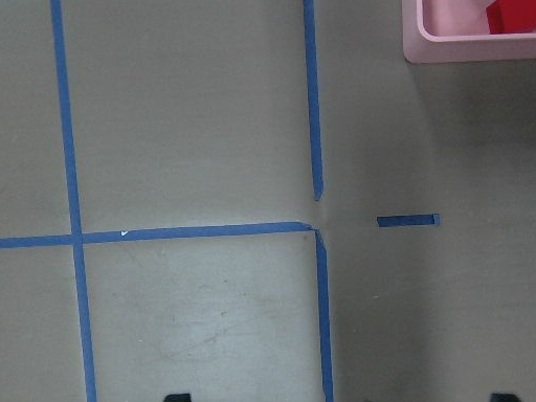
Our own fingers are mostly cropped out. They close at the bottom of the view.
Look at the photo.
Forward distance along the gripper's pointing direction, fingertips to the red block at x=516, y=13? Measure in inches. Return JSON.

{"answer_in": 11.5}

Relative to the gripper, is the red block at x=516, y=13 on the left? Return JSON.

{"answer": false}

